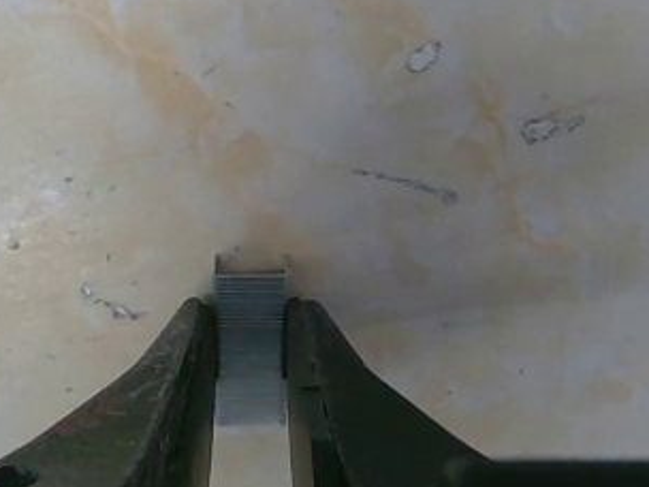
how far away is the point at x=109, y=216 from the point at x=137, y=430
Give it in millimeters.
61 millimeters
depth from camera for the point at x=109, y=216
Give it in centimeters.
14.1 centimeters
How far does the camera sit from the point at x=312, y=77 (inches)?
5.3 inches
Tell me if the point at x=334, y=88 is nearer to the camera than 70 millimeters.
No
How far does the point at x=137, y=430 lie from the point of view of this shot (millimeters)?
87 millimeters
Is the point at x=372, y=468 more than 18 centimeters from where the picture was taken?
No
